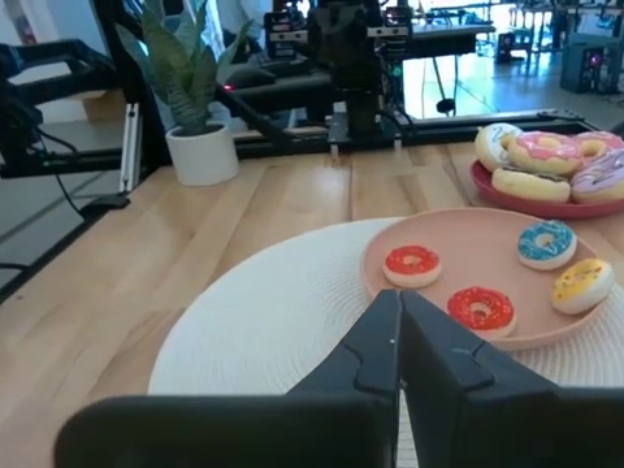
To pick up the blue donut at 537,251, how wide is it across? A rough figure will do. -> 4 centimeters
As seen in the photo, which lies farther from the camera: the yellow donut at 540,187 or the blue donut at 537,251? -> the yellow donut
